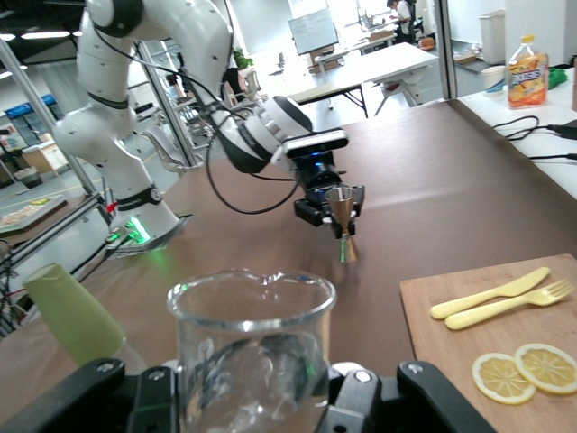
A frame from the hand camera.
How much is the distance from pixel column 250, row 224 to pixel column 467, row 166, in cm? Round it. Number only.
56
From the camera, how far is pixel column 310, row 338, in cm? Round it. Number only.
12
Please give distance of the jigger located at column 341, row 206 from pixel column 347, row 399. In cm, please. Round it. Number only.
44
